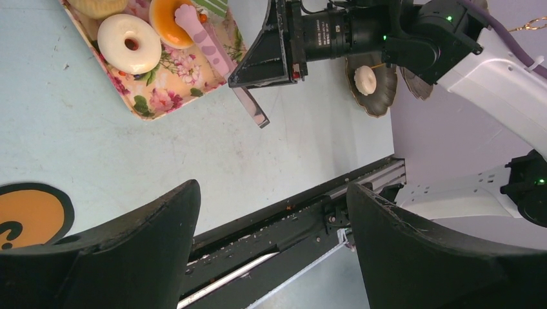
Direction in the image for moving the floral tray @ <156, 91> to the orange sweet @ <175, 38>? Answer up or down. up
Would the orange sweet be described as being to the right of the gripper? No.
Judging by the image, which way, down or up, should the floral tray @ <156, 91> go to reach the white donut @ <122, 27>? up
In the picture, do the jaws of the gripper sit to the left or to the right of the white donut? right
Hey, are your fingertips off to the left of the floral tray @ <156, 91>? No.
